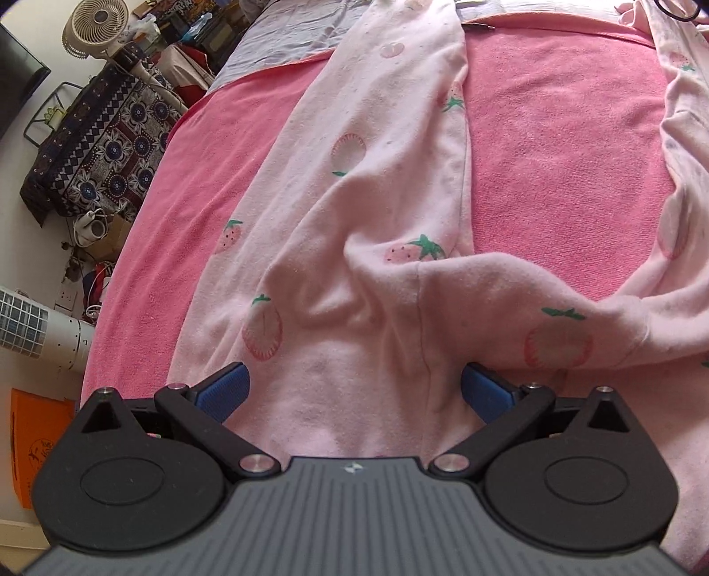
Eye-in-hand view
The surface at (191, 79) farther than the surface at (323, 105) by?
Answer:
About 92.6 centimetres.
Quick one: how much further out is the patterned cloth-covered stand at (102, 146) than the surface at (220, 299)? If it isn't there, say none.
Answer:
Around 66.6 centimetres, I think.
